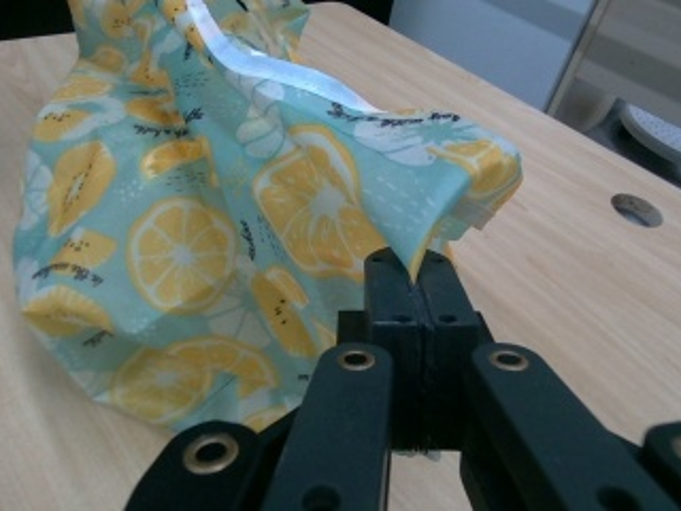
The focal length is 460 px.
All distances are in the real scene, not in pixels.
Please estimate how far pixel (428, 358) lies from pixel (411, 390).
7 millimeters
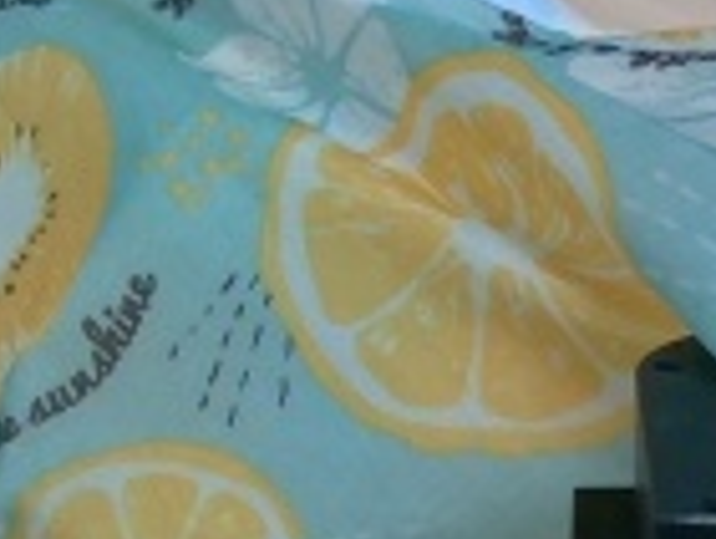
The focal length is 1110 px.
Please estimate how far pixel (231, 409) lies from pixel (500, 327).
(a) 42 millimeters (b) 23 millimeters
a
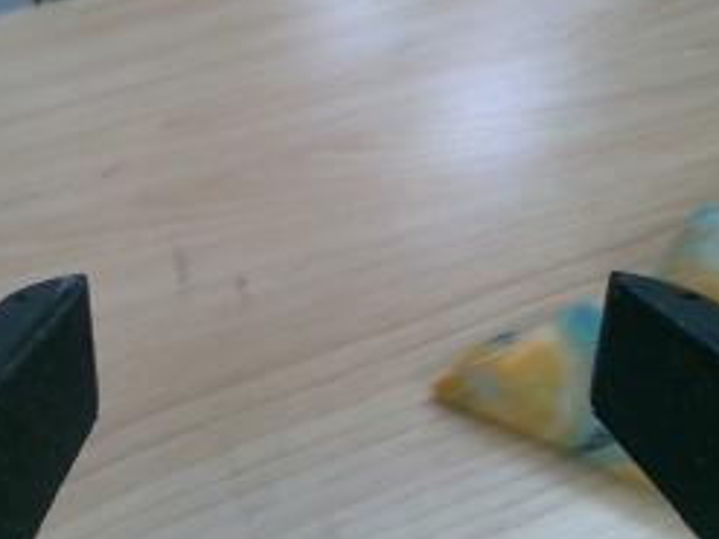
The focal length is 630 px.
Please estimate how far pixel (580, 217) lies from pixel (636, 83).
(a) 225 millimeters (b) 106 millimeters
b
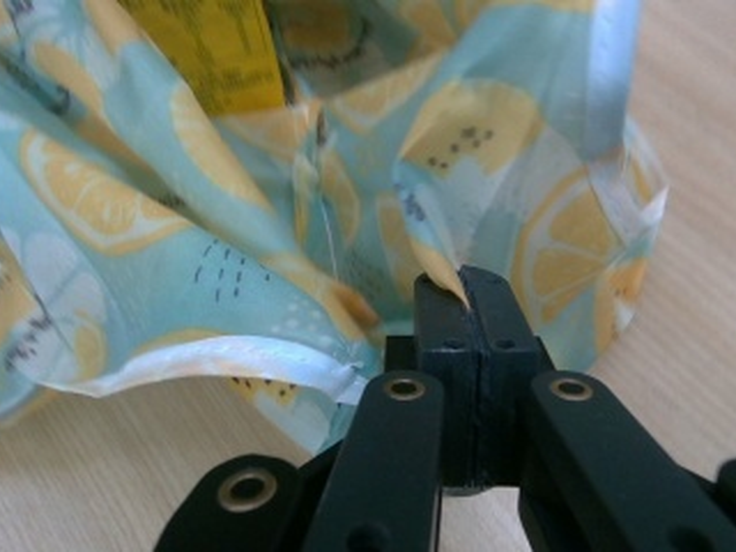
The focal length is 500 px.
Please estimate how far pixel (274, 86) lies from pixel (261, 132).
17 millimeters
